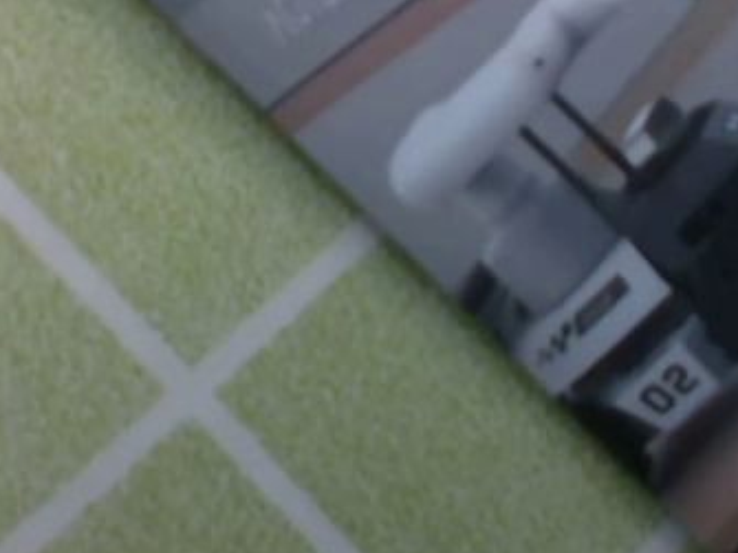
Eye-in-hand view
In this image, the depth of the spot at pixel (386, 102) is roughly 5.2 inches.
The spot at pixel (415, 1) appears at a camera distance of 5.2 inches.
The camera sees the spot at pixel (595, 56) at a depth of 5.3 inches.
